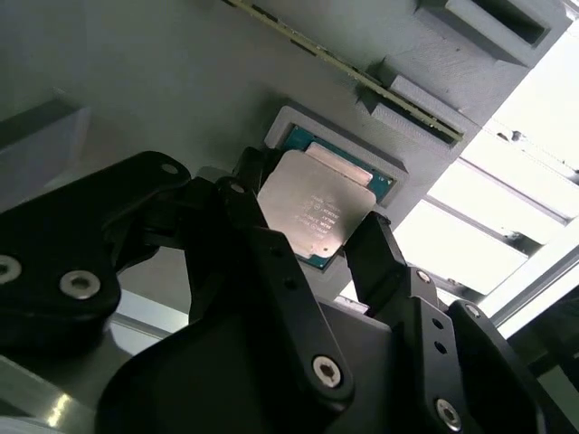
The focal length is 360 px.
The depth of the surface at (x=431, y=256) exceeds that of the surface at (x=478, y=80) by 2 in.
Going straight from the surface at (x=202, y=162) to the surface at (x=453, y=112) covers 4 in.
Comparing the surface at (x=345, y=138) and the surface at (x=453, y=112), the more distant object is the surface at (x=345, y=138).
The 3D distance between the surface at (x=431, y=256) and the surface at (x=261, y=130) comes to 4 in.
Measured from the camera, the surface at (x=202, y=162) is 6 in away.
